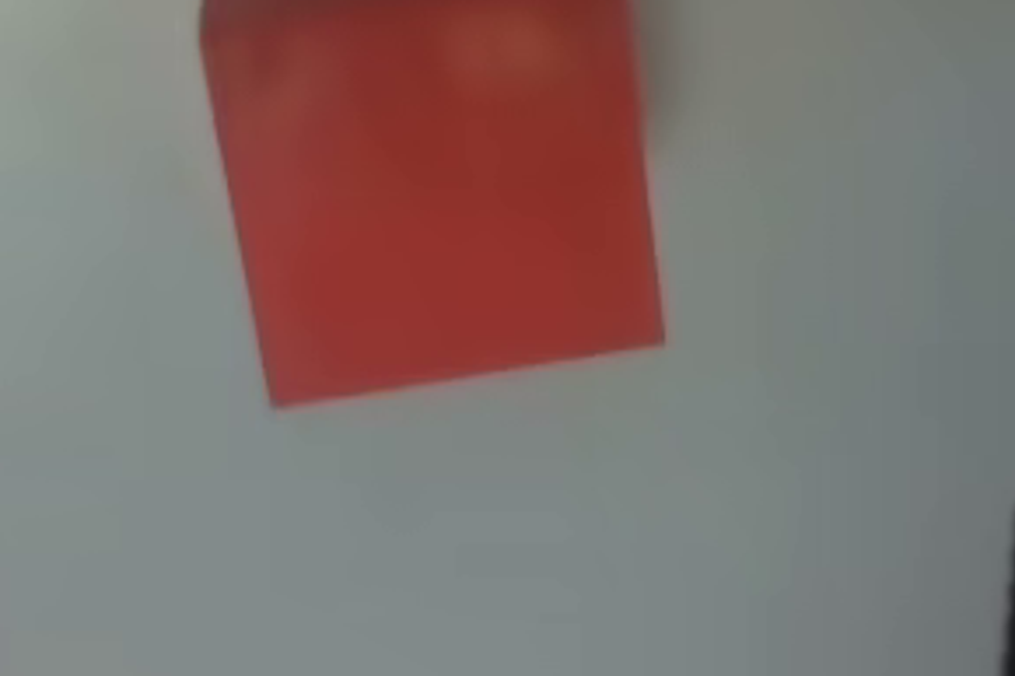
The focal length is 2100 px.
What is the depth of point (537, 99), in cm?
19.4
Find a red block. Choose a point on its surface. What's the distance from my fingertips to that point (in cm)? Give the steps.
Where the fingertips would meet: at (421, 617), depth ≈ 12.0 cm
Red block: at (421, 43), depth ≈ 19.2 cm
Ahead = object depth − fingertip depth = 19.2 − 12.0 = 7.2 cm
Right of the fingertips ≈ 0.3 cm
Down from the fingertips ≈ -3.4 cm
Distance = √(ahead² + right² + down²) = √(7.2² + 0.3² + (-3.4)²) = 8.0 cm
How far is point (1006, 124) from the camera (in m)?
0.242
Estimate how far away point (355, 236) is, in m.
0.198
